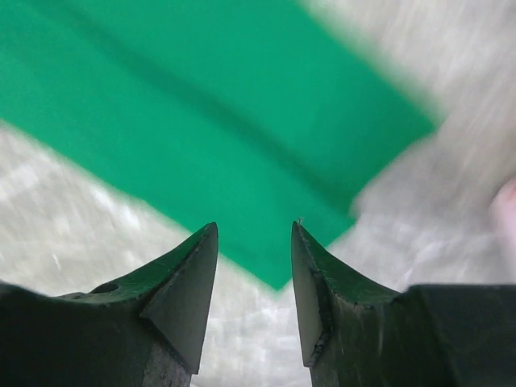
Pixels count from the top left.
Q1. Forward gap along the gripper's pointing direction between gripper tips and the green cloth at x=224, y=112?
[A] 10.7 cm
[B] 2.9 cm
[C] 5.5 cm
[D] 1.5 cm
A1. A

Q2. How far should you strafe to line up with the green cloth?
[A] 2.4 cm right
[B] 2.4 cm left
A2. B

